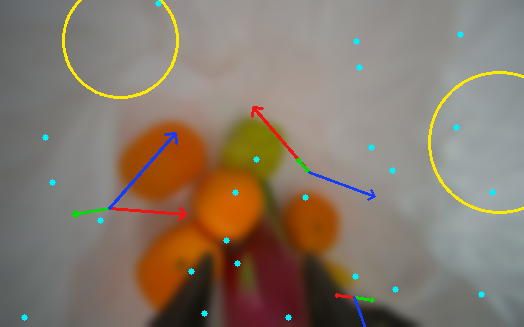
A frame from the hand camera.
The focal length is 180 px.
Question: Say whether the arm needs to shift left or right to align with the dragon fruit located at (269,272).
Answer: For the dragon fruit located at (269,272), it's right.

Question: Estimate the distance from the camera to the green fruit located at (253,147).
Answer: The camera is 19.5 centimetres from the green fruit located at (253,147).

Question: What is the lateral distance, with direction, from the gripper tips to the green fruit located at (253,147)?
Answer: Maybe 0.4 centimetres to the left.

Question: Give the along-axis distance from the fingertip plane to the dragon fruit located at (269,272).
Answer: Still 4.6 centimetres.

